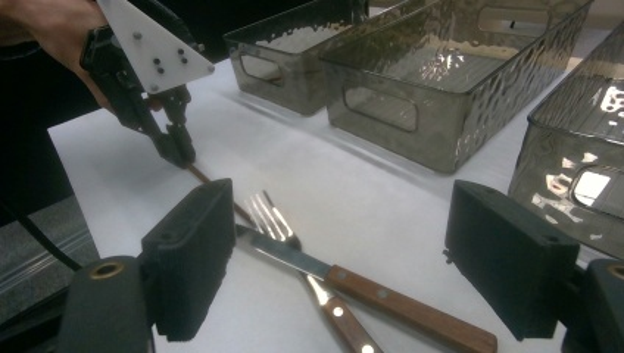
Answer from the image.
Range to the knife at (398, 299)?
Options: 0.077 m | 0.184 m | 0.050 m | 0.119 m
0.184 m

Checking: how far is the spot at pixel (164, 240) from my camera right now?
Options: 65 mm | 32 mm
65 mm

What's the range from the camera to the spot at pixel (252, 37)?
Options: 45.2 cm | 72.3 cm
45.2 cm

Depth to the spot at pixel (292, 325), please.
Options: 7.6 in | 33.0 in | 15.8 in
7.6 in

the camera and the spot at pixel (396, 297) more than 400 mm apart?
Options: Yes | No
No

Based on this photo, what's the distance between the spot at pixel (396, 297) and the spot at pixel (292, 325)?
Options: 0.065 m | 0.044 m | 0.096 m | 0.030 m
0.065 m

